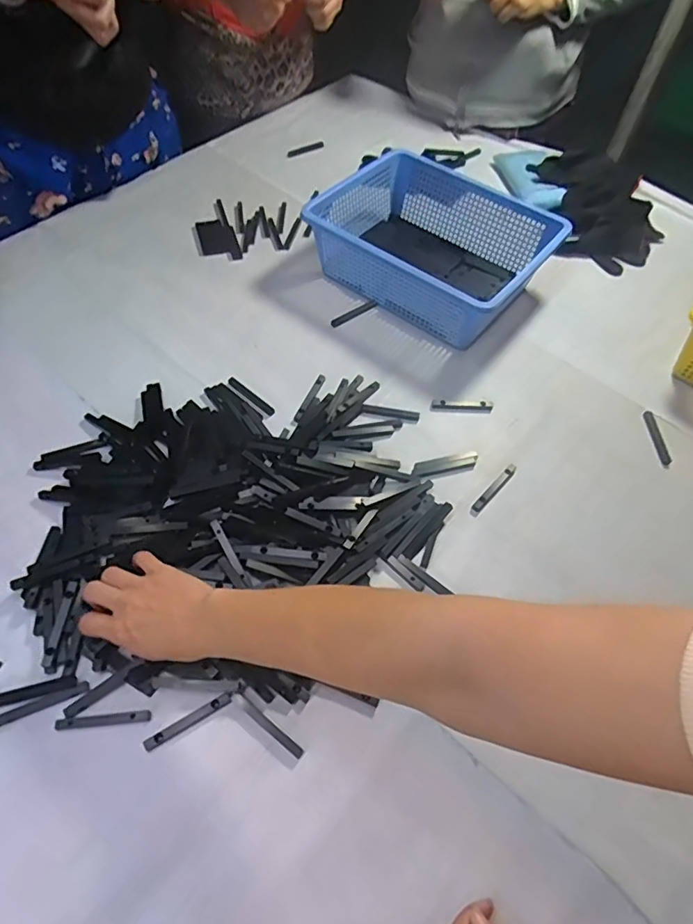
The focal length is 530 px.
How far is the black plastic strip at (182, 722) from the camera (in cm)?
45.4
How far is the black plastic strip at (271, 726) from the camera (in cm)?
45.7
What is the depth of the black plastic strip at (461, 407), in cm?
66.5
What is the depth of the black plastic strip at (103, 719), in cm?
45.2
